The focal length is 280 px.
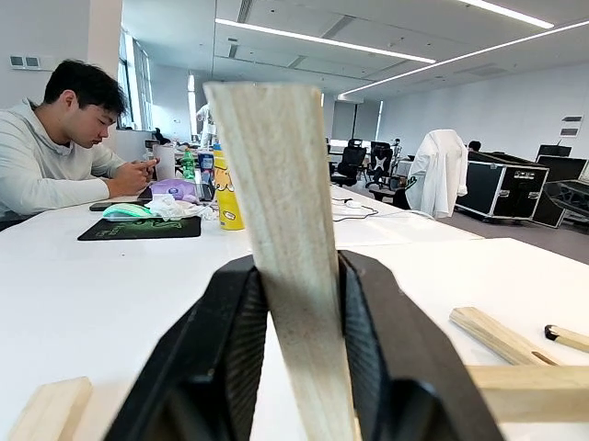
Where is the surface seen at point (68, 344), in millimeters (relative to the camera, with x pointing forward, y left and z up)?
(296, 247, -111)

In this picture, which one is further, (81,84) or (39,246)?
(81,84)

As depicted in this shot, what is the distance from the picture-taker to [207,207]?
2.692 feet

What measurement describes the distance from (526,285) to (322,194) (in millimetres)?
613

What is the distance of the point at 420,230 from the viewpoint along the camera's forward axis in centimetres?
83.6

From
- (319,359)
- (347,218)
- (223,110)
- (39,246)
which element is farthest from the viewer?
(347,218)

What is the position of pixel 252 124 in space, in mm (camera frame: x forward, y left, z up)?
(68, 12, 28)

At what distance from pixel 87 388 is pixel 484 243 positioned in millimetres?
842

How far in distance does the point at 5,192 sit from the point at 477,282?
3.752ft

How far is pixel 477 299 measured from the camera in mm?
454

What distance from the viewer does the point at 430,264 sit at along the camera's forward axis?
0.579m

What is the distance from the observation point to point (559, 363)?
0.969 feet

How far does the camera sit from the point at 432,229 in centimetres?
84.4

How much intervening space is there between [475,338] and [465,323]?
0.020m

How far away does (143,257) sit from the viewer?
520 millimetres

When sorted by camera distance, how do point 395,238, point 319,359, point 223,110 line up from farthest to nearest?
point 395,238 > point 319,359 > point 223,110

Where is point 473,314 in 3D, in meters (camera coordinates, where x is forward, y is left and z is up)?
(0.372, -0.230, -0.098)

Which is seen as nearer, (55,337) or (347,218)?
(55,337)

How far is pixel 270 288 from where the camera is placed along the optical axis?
8.2cm

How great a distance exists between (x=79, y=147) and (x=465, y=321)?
1.400 metres

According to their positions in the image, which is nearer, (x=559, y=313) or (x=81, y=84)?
(x=559, y=313)

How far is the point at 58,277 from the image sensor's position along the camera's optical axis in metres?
0.429

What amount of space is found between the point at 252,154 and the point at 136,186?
1112 millimetres
